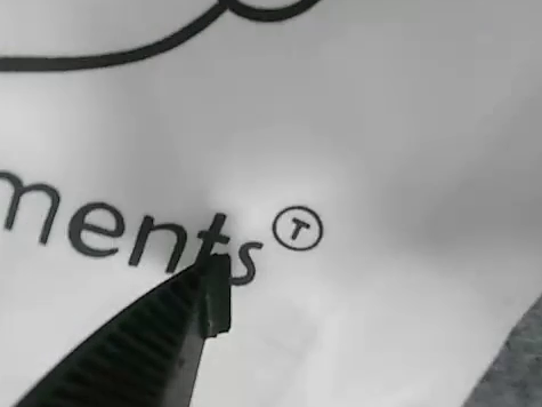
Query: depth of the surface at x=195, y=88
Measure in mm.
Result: 119 millimeters
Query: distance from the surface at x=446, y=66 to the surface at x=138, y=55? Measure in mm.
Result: 72 millimeters
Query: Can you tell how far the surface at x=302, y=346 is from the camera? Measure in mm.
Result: 148 millimeters
